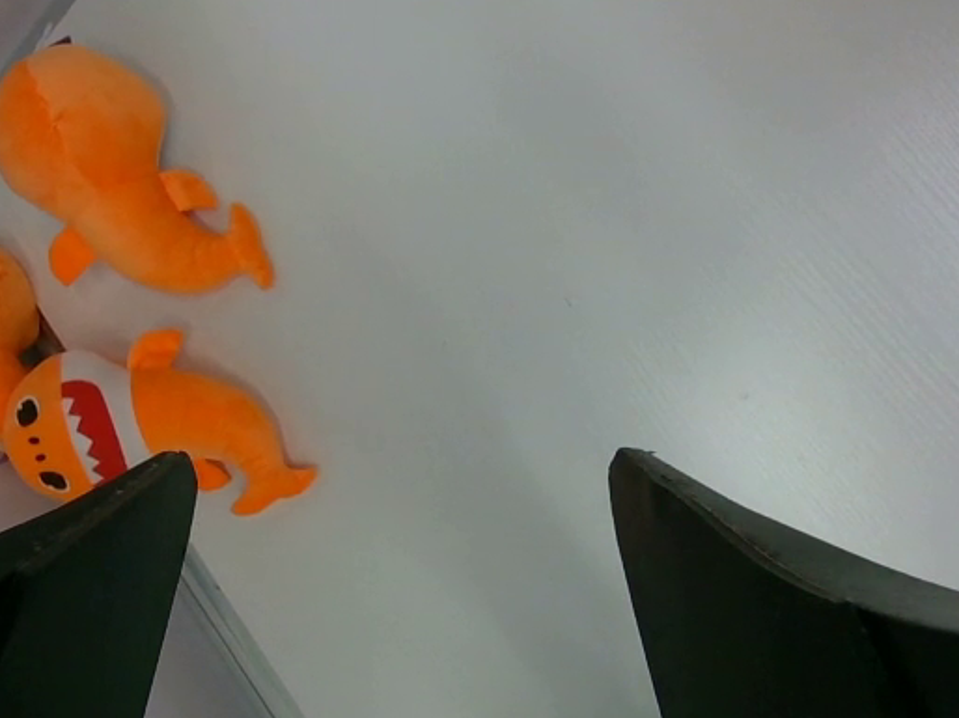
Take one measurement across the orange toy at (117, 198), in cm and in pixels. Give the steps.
Actual span ≈ 18.4 cm
Edges: (17, 66), (188, 291)
Span in the image = √((188 − 17)² + (291 − 66)²) = 283 px
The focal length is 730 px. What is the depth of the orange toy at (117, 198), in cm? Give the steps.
Depth = focal length × actual span / span in the image = 730 × 18.4 / 283 = 47.5 cm
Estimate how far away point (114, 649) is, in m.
0.111
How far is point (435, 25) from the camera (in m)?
0.469
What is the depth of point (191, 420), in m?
0.511
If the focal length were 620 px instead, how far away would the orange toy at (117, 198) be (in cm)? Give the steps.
Depth = focal length × actual span / span in the image = 620 × 18.4 / 283 = 40.3 cm
